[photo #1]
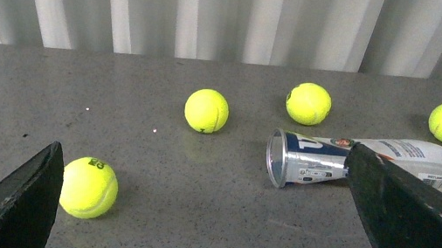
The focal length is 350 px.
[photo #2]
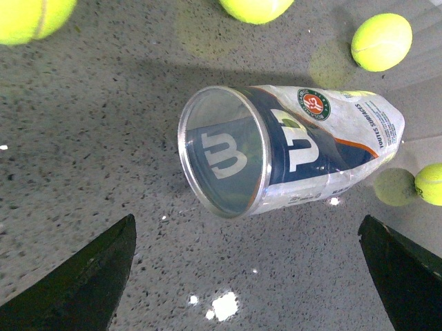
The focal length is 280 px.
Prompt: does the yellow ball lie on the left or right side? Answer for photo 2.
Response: Right

